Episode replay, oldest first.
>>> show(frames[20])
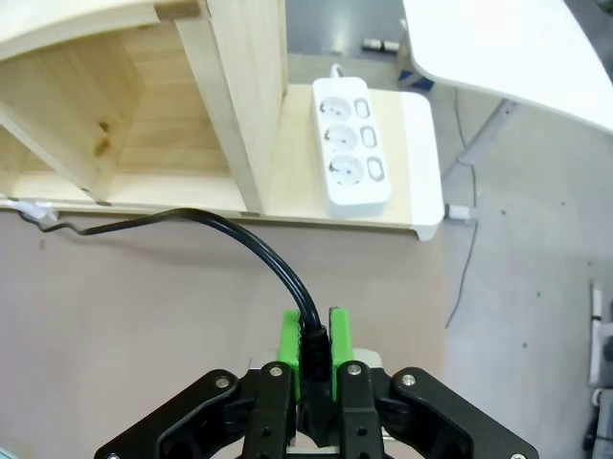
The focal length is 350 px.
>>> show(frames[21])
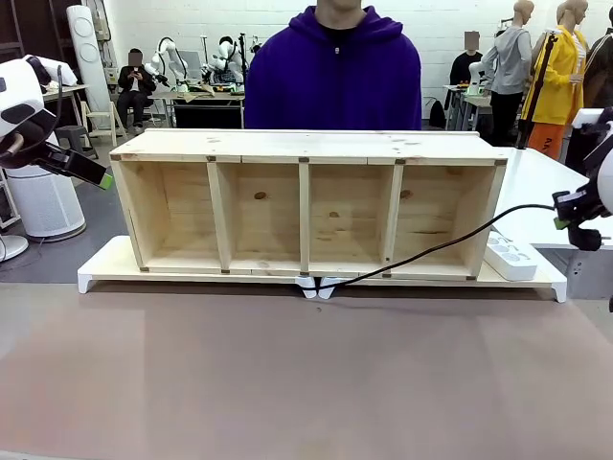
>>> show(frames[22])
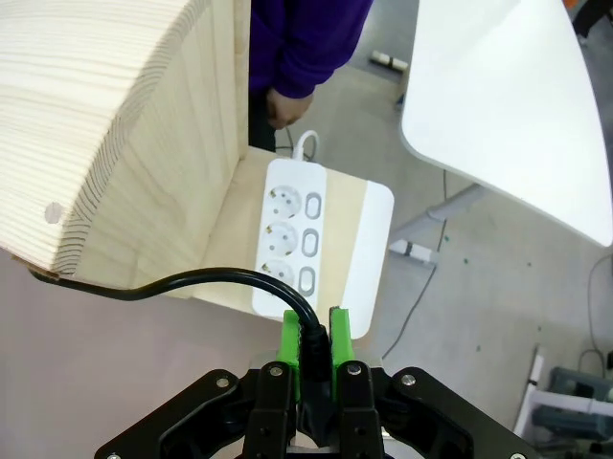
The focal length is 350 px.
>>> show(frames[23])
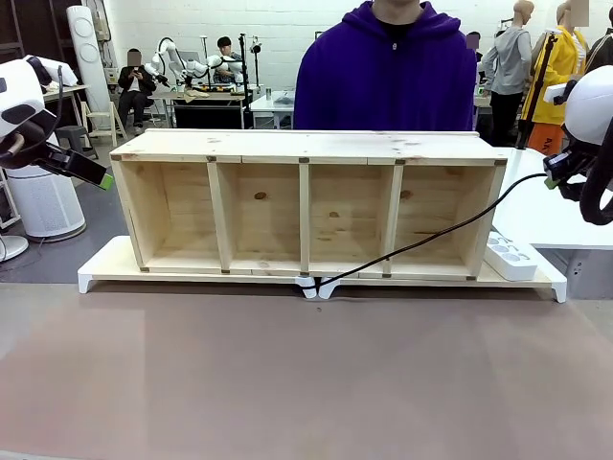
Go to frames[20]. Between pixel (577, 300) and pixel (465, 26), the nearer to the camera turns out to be pixel (465, 26).
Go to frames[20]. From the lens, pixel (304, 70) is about 166.9 centimetres away.
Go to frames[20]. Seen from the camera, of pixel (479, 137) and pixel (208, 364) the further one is pixel (479, 137).
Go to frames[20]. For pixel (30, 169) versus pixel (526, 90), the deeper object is pixel (526, 90).
